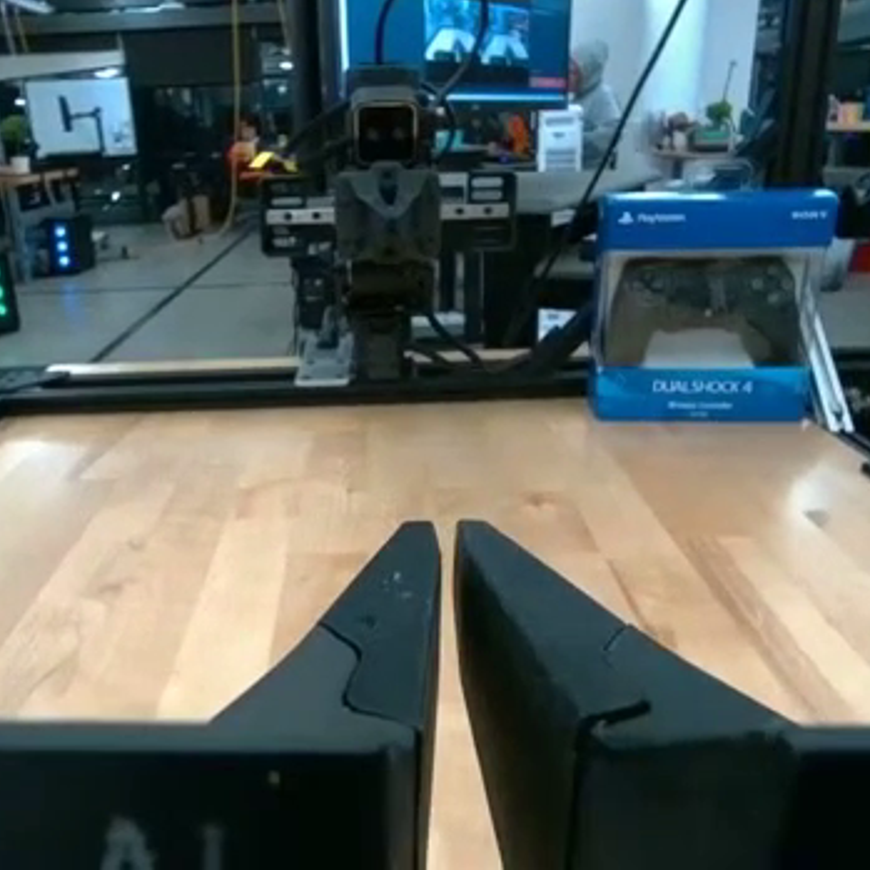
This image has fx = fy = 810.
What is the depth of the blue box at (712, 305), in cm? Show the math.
Actual size ≈ 18.4 cm
Edge pixels: (712, 193), (712, 420)
Apparent size = 420 - 193 = 227 px
Distance = focal length * actual size / apparent size = 810 * 18.4 / 227 = 65.7 cm
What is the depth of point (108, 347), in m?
4.329
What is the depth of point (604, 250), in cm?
64.7
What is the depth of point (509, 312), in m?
1.076
